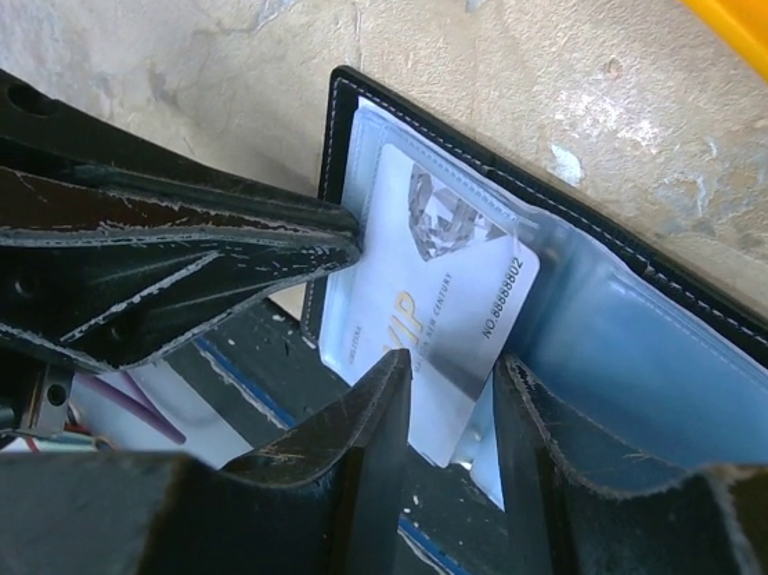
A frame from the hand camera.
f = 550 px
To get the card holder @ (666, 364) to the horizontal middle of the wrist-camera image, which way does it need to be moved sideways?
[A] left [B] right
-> A
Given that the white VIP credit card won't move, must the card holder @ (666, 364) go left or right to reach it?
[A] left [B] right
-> A
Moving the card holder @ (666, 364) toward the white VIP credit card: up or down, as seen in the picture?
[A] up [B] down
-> A
